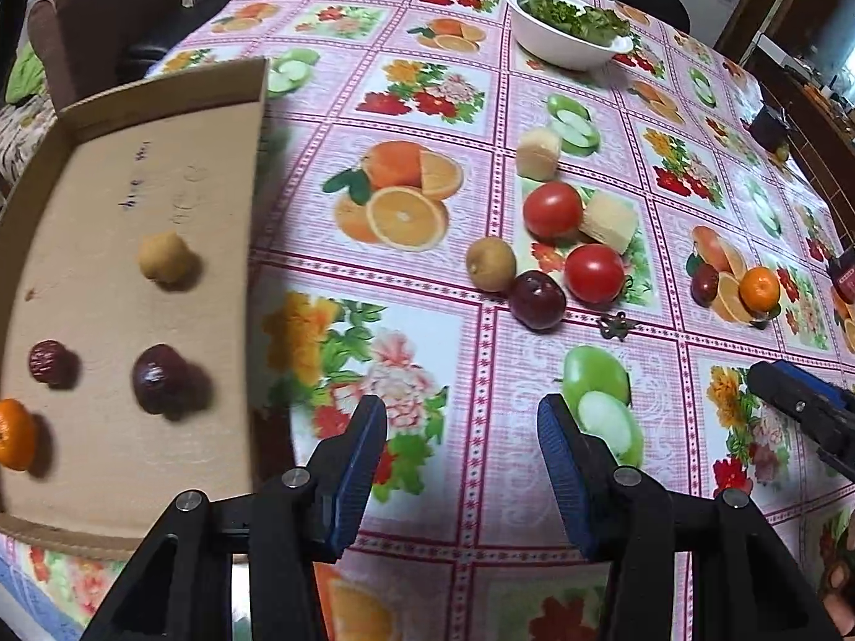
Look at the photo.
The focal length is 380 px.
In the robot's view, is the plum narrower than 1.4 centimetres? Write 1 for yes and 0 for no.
0
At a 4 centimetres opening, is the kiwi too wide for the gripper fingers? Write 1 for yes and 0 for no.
0
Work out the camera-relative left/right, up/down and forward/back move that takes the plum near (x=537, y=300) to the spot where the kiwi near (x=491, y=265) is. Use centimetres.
Left by 2.1 centimetres / up by 1.7 centimetres / forward by 0.3 centimetres
